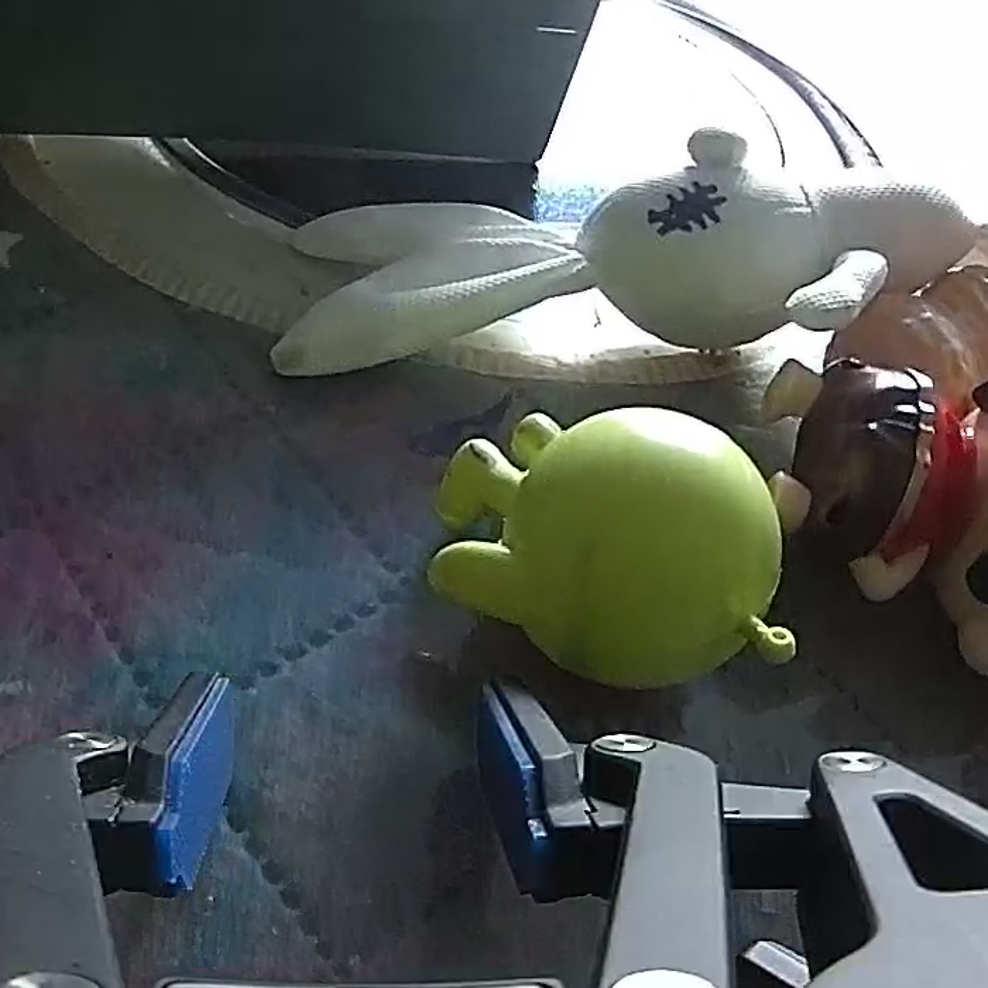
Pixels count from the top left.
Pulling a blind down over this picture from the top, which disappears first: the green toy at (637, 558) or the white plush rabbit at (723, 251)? The white plush rabbit.
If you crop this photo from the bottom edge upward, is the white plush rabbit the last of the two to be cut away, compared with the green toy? Yes.
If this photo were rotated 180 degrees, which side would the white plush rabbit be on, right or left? Left.
